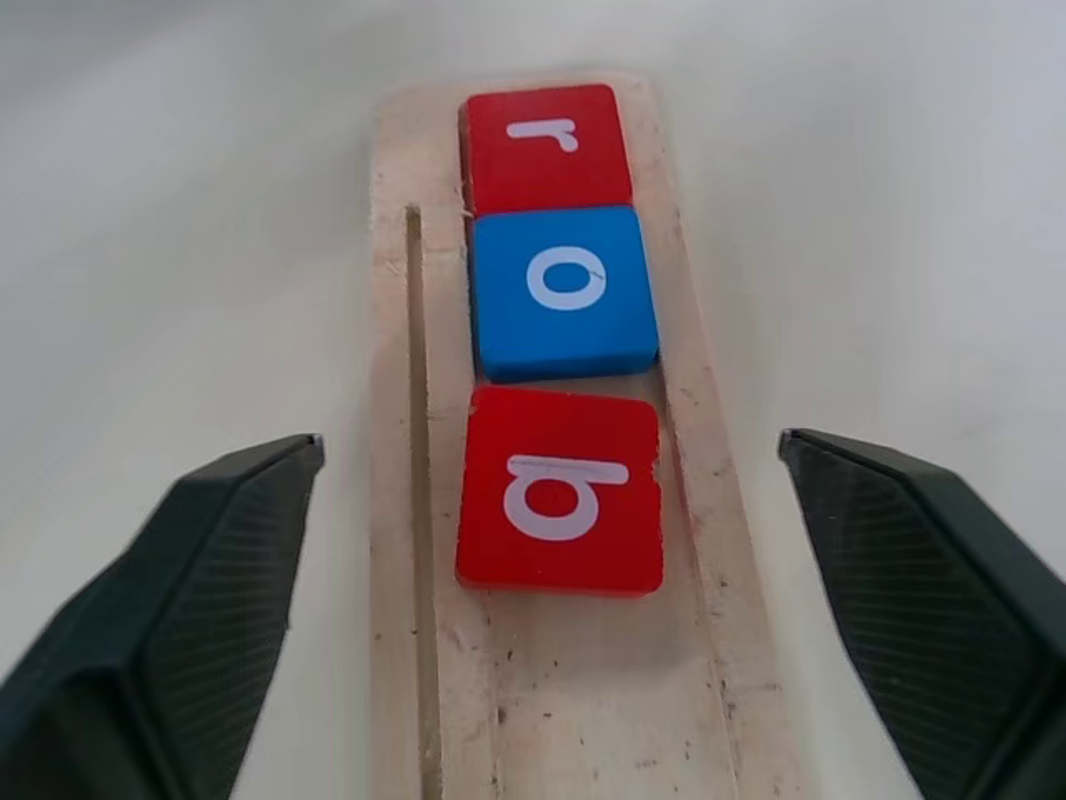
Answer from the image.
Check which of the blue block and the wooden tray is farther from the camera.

I'd go with the blue block.

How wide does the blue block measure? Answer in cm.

My estimate is 3.4 cm.

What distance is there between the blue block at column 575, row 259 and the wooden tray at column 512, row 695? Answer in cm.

Close to 8.0 cm.

